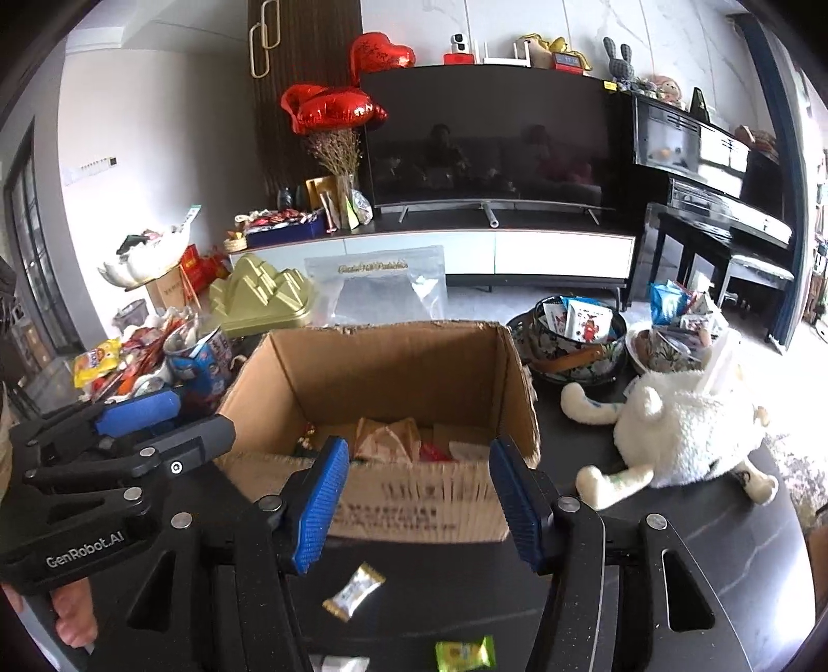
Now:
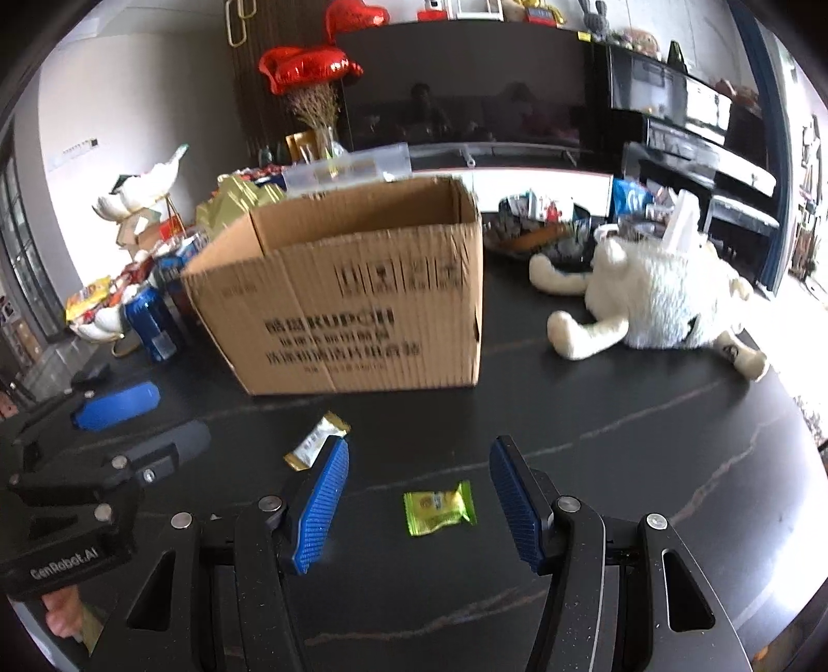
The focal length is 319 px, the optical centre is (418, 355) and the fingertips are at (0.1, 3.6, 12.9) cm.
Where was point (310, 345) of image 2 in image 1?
[348, 517]
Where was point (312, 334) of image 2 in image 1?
[351, 512]
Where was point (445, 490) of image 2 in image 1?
[472, 643]
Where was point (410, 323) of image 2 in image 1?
[452, 515]
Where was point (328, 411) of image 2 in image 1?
[364, 562]
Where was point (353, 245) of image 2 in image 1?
[404, 472]
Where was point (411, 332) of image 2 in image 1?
[452, 519]
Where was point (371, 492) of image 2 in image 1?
[404, 639]
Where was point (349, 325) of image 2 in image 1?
[390, 513]
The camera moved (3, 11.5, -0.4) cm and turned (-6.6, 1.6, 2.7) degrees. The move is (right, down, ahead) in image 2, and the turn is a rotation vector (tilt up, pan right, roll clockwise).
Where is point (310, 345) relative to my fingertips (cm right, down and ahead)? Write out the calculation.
In image 1: (348, 517)
Lens distortion: too large to triangulate
Depth ~ 24.7 cm
Right of the camera ~ -8.7 cm
Down from the camera ~ -0.9 cm
Offset = (right, down, depth) - fingertips = (-8.7, -0.9, 24.7) - (0.1, 3.6, 12.9) = (-8.8, -4.5, 11.8) cm
Between the fingers? no
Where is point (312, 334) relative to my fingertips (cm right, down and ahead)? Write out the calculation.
In image 1: (351, 512)
Lens distortion: too large to triangulate
Depth ~ 23.9 cm
Right of the camera ~ -8.3 cm
Down from the camera ~ -1.7 cm
Offset = (right, down, depth) - fingertips = (-8.3, -1.7, 23.9) - (0.1, 3.6, 12.9) = (-8.4, -5.3, 11.0) cm
Between the fingers? no
